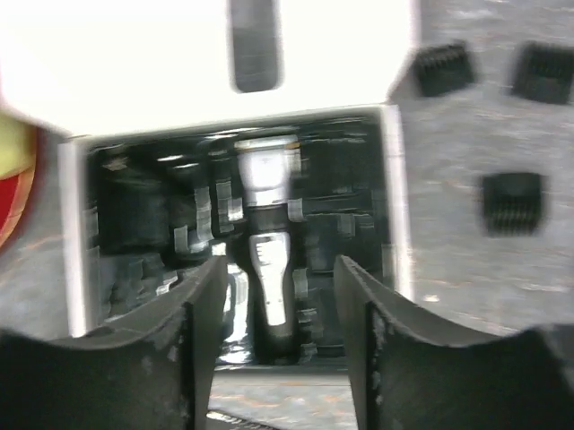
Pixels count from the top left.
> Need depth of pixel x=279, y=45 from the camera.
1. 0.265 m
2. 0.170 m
1
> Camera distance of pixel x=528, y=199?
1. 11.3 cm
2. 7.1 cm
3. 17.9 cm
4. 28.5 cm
4
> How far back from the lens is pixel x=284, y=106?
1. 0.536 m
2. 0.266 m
2
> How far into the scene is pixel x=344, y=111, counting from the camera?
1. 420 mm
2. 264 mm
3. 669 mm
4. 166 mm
2
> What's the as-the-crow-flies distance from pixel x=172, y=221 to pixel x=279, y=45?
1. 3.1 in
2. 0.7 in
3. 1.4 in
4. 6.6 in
4
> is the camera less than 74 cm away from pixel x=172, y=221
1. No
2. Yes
2
